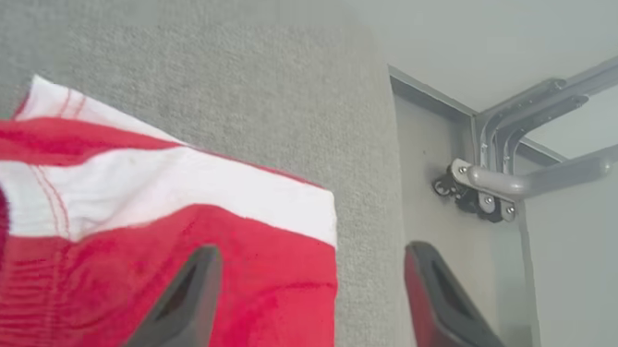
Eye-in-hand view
[request] Of pixel (589, 102) and pixel (367, 290), which one is farther from the camera?
(A) pixel (367, 290)
(B) pixel (589, 102)
[reply] B
[request] Between pixel (251, 92) and pixel (353, 118), which is at greater depth?
(A) pixel (353, 118)
(B) pixel (251, 92)
[reply] A
[request] What's the distance from my viewpoint to pixel (381, 210)?
(A) 25.7 cm
(B) 40.5 cm
[reply] A
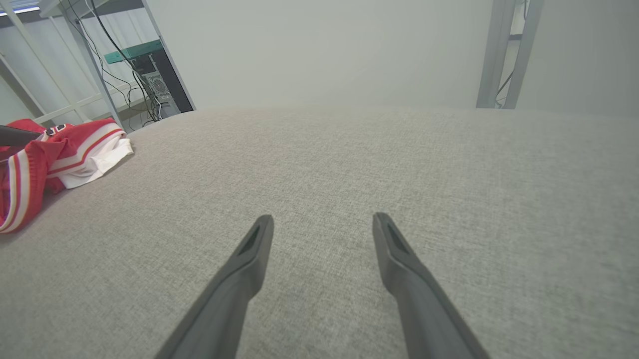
[request] Of the garment near (55, 150) and pixel (207, 248), which one is farther from the camera?
(A) pixel (207, 248)
(B) the garment near (55, 150)
[reply] B
[request] Between pixel (370, 27) and pixel (443, 188), which is at greater depth?
(A) pixel (370, 27)
(B) pixel (443, 188)
[reply] A
[request] What's the distance from my viewpoint to pixel (542, 164)?
(A) 14.5 cm
(B) 21.2 cm
(C) 9.9 cm
[reply] A
